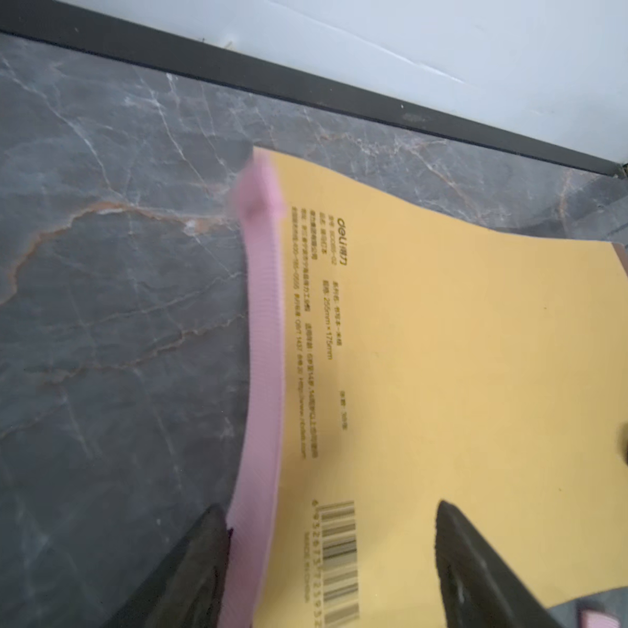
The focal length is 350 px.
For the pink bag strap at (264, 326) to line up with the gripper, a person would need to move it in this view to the right.
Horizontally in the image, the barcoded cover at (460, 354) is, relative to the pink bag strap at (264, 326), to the right.
